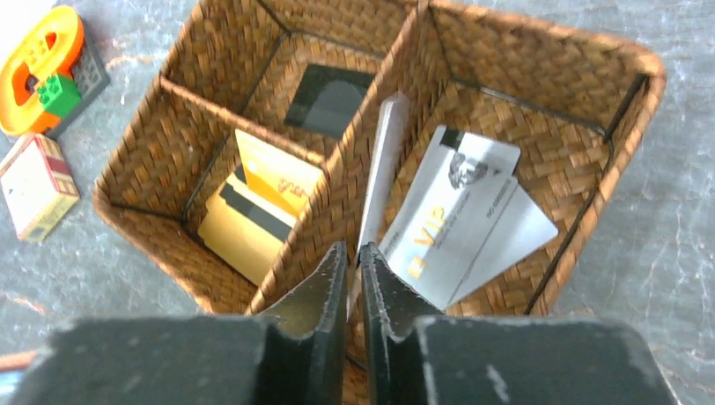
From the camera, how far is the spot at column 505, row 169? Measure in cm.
The spot at column 505, row 169 appears at a camera distance of 22 cm.
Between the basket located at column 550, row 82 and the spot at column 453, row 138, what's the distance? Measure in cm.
The segment joining the basket located at column 550, row 82 and the spot at column 453, row 138 has a length of 6 cm.
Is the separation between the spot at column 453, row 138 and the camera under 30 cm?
yes
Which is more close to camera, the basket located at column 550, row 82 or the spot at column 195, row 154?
Of the two, the basket located at column 550, row 82 and the spot at column 195, row 154, the one nearest the camera is the basket located at column 550, row 82.
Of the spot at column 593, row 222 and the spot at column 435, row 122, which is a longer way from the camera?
Between the spot at column 593, row 222 and the spot at column 435, row 122, the greater distance from the camera belongs to the spot at column 435, row 122.
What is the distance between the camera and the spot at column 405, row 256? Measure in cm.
The distance between the lens and the spot at column 405, row 256 is 23 cm.
